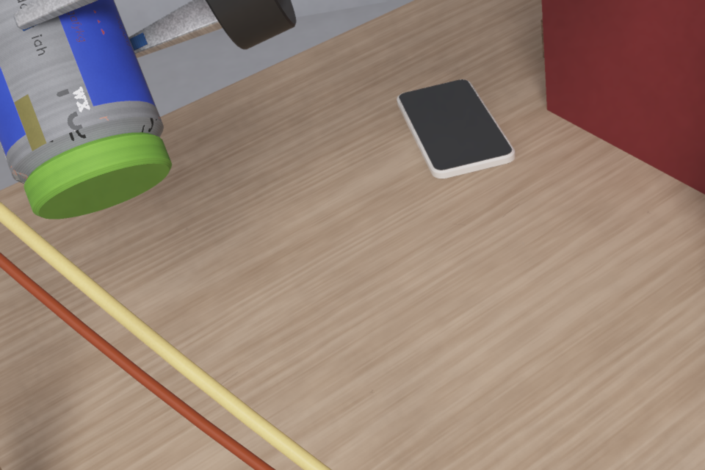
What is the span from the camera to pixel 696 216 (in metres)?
0.686

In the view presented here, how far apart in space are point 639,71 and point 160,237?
0.385 m

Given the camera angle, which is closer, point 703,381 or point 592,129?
point 703,381

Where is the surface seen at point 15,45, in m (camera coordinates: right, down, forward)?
(-0.142, -0.080, 0.412)

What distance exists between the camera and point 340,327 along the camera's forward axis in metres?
0.652

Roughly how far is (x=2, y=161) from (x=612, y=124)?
211.4 centimetres

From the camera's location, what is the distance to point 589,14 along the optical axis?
731 millimetres

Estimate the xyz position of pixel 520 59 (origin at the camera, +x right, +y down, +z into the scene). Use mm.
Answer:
(157, -164, 913)

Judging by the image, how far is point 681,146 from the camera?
704mm

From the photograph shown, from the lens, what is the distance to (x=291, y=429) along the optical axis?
1.919 feet

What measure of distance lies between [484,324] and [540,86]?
31.4 cm

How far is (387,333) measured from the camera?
639 millimetres

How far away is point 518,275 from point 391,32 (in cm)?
42.1

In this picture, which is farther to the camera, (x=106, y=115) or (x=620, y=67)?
(x=620, y=67)

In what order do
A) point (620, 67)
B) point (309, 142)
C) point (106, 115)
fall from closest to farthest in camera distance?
point (106, 115) → point (620, 67) → point (309, 142)

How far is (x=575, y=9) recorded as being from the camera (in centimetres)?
74.2

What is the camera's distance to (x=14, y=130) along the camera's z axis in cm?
41.4
